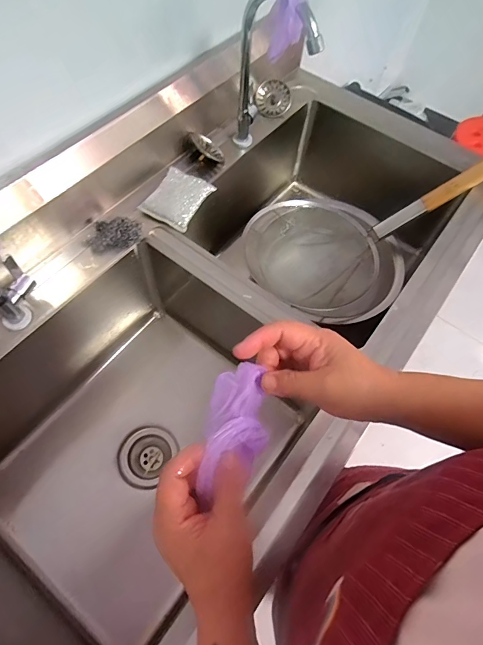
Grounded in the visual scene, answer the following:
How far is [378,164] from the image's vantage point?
959mm

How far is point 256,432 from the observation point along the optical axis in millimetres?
303

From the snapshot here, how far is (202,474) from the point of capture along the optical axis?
28.7 cm

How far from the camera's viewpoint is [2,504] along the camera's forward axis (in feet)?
2.236

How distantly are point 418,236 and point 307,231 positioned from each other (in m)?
0.719

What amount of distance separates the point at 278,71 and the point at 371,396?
0.905 m

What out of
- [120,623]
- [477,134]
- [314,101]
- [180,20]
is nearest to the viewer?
[120,623]

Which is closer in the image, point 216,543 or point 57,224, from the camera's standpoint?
point 216,543

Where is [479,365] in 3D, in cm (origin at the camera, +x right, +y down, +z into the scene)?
(94.2, 17.1, 152.0)

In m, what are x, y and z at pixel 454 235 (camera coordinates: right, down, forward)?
(0.404, -0.164, 0.728)

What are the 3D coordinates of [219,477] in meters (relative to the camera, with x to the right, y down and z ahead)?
(-0.017, 0.117, 0.289)

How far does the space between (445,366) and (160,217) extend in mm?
1331

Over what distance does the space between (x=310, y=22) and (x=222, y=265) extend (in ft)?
1.220

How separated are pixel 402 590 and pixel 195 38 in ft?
2.788

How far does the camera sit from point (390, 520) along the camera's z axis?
26.0 centimetres

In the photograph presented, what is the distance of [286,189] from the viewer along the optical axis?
1.125 m

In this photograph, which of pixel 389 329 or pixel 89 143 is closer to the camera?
pixel 389 329

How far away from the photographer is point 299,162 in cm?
105.3

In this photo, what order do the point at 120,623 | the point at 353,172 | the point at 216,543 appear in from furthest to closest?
the point at 353,172 > the point at 120,623 > the point at 216,543

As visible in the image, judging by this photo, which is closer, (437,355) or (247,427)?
(247,427)

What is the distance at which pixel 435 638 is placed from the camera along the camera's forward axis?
16.9cm

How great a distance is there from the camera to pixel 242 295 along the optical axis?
2.051ft

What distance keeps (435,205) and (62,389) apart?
0.871 meters
